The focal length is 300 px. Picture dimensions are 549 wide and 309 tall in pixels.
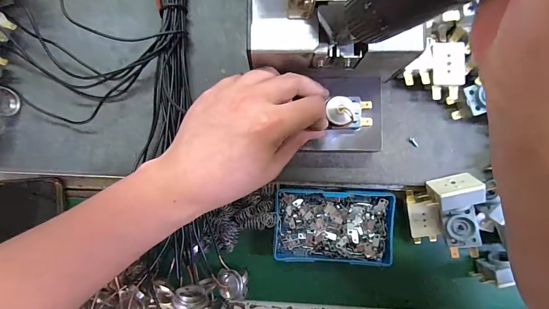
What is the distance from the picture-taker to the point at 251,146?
0.663 feet

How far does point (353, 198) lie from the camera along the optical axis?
316mm

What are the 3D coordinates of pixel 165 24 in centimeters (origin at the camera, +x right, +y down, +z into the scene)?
(-10.3, -12.3, 28.0)

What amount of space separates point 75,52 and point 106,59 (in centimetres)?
3.0

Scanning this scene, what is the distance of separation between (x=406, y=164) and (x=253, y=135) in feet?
0.57

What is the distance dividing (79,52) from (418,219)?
1.236 ft

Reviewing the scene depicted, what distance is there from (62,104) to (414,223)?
37.3cm

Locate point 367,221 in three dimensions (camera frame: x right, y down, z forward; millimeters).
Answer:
(94, 68, 313)

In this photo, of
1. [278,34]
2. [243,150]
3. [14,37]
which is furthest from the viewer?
[14,37]

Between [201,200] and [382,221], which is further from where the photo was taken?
[382,221]

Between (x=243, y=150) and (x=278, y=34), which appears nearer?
(x=243, y=150)

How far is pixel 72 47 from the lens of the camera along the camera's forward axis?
29.1 centimetres

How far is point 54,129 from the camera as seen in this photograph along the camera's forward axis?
28.8 centimetres

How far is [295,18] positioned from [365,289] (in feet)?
0.92

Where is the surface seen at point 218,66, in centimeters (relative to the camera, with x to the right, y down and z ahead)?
(-5.9, -9.1, 31.1)

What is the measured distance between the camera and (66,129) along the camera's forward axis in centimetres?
28.8

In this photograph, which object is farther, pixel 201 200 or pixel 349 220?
pixel 349 220

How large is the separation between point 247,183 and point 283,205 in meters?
0.10

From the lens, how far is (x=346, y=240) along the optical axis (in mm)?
312

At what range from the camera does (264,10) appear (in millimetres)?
223

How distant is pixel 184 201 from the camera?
202 mm

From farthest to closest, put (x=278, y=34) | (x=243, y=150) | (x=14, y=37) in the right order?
1. (x=14, y=37)
2. (x=278, y=34)
3. (x=243, y=150)

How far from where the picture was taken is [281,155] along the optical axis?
23.7 centimetres
